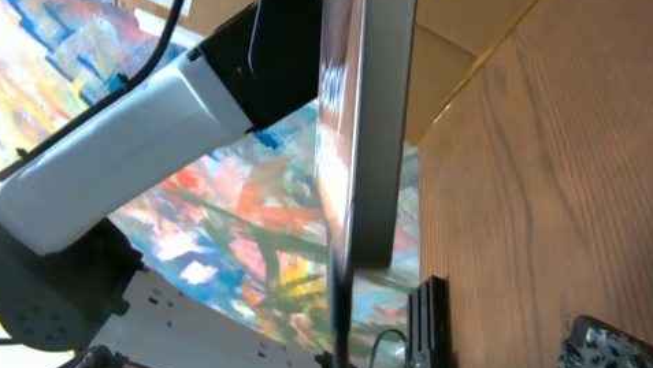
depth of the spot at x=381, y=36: 3 in
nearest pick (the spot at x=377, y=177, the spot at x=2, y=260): The spot at x=377, y=177
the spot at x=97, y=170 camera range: 11 in
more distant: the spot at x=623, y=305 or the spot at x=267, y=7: The spot at x=623, y=305
